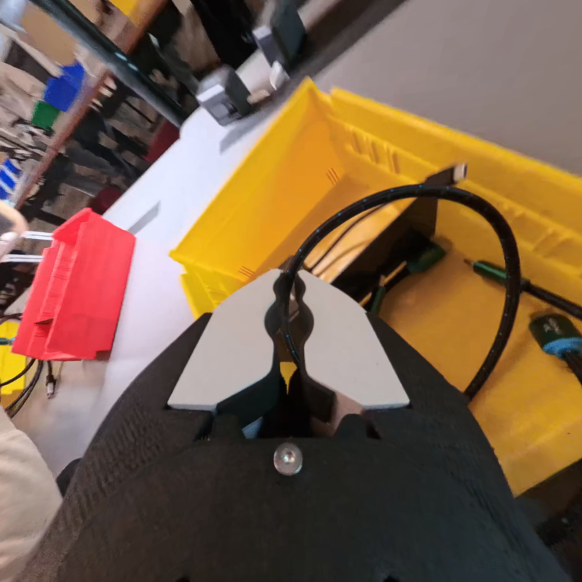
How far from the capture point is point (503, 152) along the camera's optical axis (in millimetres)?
122

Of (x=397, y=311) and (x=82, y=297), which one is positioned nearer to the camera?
(x=397, y=311)

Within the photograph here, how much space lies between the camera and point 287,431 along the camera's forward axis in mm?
199

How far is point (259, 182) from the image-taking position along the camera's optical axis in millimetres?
249

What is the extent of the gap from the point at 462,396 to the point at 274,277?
0.500ft

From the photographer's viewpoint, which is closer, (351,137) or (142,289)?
(351,137)

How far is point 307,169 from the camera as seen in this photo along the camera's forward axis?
264 millimetres

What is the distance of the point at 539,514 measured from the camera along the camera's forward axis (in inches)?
5.89

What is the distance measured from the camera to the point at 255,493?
0.147 feet

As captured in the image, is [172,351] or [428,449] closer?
[428,449]

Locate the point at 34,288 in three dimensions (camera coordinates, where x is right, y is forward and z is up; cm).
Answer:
(-58.3, 55.4, 0.5)

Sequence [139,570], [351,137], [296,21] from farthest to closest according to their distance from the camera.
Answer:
[296,21] → [351,137] → [139,570]

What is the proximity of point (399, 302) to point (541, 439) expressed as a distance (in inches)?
4.74

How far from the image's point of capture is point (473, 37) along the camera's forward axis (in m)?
0.256

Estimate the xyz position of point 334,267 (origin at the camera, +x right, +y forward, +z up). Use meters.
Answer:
(0.047, 0.266, 0.026)

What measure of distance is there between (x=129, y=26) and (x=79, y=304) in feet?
5.030

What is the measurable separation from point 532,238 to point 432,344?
0.323ft

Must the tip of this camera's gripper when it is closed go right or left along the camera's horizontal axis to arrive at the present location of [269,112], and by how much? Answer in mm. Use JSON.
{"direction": "left", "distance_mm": 35}

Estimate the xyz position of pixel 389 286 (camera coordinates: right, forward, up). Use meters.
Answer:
(0.091, 0.226, 0.004)

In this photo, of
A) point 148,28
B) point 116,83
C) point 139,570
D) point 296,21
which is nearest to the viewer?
point 139,570

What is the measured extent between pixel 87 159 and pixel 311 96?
2.535 metres

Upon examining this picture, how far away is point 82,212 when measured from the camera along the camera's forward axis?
51.0cm

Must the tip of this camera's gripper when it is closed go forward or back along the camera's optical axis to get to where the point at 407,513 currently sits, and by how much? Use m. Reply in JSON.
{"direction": "back", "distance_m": 0.101}

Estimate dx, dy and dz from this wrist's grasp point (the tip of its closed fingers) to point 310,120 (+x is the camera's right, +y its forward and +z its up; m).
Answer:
(0.019, 0.088, 0.152)

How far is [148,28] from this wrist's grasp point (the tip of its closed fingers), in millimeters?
1765

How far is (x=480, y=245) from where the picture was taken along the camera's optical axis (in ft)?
0.588

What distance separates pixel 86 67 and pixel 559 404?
2.090 m
